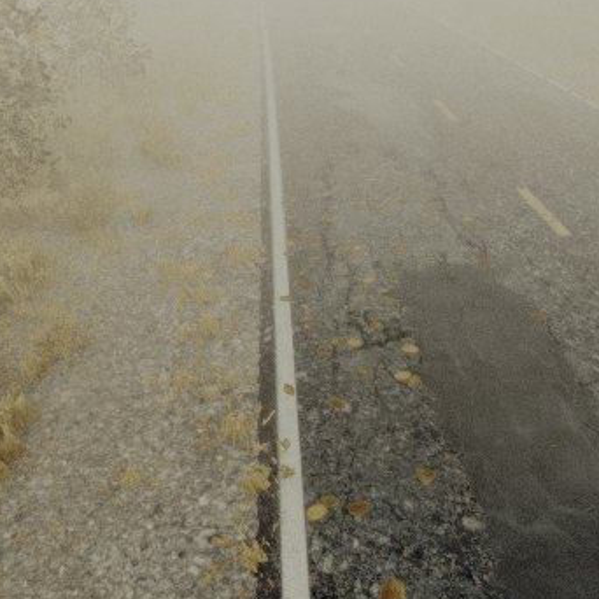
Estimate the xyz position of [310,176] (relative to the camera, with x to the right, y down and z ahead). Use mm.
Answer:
(176, -1986, 9065)

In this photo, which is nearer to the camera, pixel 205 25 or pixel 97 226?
pixel 97 226

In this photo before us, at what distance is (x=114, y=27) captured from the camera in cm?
1284

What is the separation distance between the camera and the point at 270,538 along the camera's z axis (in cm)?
380

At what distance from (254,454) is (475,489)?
1695 mm

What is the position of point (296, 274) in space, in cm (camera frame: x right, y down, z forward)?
(-4, -30, 655)

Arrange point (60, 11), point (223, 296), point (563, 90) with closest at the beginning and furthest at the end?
point (223, 296)
point (60, 11)
point (563, 90)

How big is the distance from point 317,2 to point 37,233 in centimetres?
2424

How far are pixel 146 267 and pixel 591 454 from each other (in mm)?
5236

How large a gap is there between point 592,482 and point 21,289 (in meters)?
6.09

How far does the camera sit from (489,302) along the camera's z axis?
5935 millimetres

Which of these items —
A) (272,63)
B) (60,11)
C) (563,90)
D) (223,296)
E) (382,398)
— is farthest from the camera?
(272,63)

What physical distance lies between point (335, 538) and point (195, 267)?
3.97 meters

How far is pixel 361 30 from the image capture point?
20.5m

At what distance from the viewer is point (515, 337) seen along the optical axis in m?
5.43

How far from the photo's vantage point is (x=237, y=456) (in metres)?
4.49

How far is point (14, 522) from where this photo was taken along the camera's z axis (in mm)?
4008

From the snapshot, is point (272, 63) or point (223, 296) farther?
point (272, 63)

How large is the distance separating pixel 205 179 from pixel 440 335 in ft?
18.0

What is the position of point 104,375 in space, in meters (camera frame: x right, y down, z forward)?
(-1.87, 0.73, 5.34)

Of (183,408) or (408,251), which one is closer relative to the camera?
(183,408)

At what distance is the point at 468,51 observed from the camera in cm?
1761

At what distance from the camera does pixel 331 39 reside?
62.5 feet
